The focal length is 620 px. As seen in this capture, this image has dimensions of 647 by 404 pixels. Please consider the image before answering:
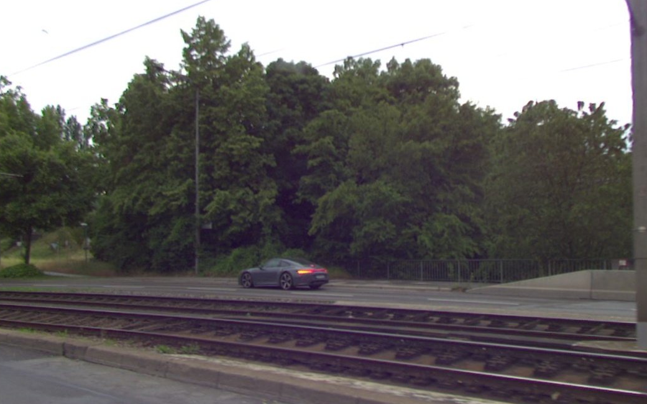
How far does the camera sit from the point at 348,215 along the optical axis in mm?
33095

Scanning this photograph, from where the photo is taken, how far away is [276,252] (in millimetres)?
35787

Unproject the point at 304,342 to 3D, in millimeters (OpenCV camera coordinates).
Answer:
(-314, 2223, 9946)

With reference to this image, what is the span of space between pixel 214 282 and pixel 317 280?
9642 millimetres

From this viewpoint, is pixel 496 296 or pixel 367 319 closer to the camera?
pixel 367 319

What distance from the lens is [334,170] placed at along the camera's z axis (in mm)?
34901

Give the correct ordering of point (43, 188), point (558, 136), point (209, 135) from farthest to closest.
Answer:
point (43, 188), point (209, 135), point (558, 136)

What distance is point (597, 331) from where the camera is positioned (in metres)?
11.0

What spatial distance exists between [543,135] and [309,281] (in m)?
10.3

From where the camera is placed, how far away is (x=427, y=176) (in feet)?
107

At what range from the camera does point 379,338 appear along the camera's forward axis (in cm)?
951

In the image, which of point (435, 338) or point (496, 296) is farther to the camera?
point (496, 296)

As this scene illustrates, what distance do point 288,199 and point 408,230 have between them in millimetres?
13517

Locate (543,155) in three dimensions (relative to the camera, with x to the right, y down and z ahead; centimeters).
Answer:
(917, -185, 2577)

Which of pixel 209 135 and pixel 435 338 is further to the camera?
pixel 209 135

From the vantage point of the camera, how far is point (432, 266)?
97.4ft

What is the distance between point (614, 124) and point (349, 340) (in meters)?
19.4

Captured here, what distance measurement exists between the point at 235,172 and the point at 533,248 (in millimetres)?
18522

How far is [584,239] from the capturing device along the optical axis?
23277mm

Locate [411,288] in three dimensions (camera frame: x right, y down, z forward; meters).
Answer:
(3.53, 3.37, 24.61)

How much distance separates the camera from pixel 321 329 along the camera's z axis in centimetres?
1156

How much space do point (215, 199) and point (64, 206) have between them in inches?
555

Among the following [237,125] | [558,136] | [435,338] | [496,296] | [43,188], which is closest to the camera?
[435,338]
